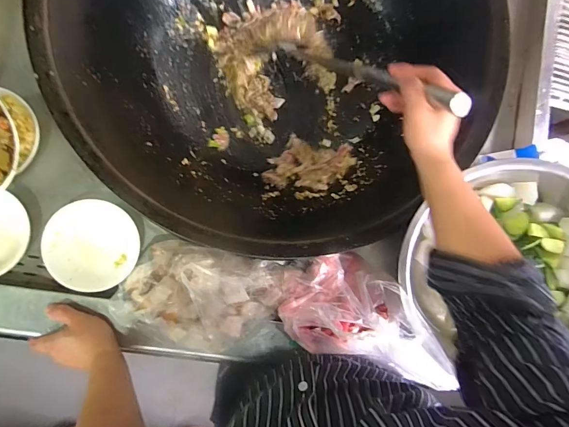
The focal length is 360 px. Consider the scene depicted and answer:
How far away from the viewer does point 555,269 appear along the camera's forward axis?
0.626 m

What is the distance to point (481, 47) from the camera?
2.299ft

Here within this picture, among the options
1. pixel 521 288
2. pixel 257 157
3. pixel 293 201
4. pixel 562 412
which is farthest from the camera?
pixel 257 157

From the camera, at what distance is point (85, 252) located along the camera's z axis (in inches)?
24.41

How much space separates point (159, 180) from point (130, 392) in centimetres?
34.2

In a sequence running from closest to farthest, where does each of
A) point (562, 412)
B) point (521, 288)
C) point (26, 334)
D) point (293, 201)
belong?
point (562, 412) → point (521, 288) → point (26, 334) → point (293, 201)

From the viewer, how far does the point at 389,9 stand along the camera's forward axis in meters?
0.840

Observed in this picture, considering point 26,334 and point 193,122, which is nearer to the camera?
point 26,334

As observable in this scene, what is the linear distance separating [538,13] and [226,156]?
0.728m

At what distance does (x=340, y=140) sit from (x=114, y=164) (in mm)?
505

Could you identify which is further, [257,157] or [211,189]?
[257,157]

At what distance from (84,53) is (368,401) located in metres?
0.714

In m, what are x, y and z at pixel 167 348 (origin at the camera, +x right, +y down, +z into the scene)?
(-0.200, 0.230, 0.618)

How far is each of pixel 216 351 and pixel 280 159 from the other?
444mm

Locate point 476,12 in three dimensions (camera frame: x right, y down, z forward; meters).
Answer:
(0.367, -0.384, 0.704)

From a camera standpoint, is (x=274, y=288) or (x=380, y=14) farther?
(x=380, y=14)

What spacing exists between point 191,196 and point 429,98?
0.428 metres

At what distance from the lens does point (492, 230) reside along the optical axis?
43.7cm

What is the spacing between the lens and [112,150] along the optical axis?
61.3 cm

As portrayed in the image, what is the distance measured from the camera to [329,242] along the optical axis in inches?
24.77

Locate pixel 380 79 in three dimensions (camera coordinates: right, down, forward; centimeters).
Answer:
(14.3, -20.0, 54.6)

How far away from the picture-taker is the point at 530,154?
706 millimetres

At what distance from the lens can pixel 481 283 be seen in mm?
414
